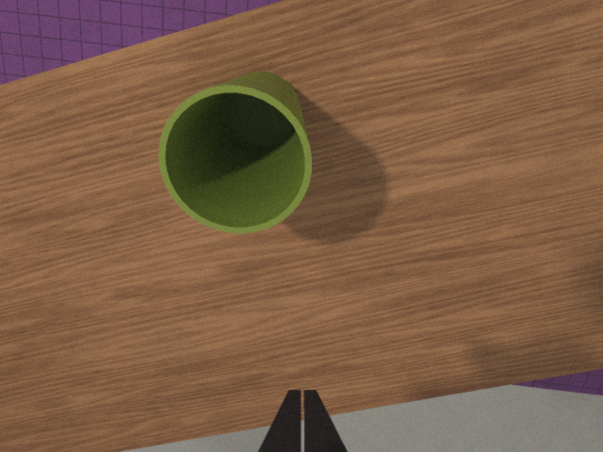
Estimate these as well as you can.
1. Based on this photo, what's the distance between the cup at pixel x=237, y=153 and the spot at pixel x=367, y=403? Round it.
approx. 22 cm
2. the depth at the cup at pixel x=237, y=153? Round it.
approx. 31 cm
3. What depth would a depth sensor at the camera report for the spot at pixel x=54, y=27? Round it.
approx. 32 cm
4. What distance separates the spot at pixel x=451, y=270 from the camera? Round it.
approx. 37 cm
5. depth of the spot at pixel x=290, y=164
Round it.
approx. 28 cm
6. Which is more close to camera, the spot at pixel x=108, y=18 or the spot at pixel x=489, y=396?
the spot at pixel x=108, y=18
